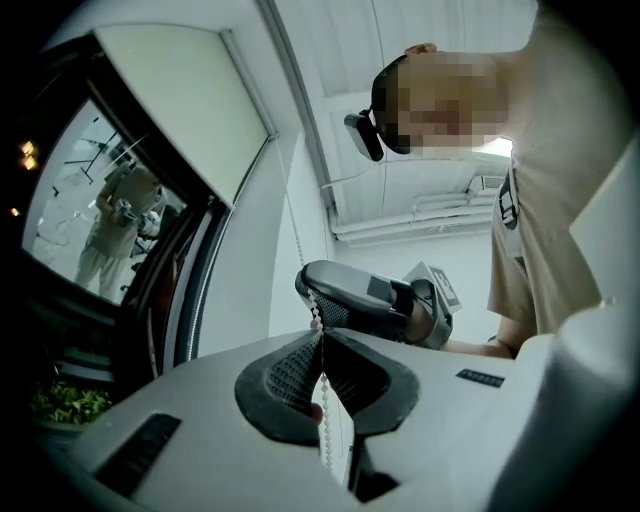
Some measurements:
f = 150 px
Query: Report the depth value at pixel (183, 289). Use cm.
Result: Approximately 33.5 centimeters.
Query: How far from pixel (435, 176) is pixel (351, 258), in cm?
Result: Approximately 152.2 centimeters.
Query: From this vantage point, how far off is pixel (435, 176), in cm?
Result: Approximately 145.4 centimeters.
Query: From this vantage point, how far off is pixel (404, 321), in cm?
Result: Approximately 12.6 centimeters.
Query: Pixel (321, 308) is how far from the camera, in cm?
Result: Approximately 12.7 centimeters.
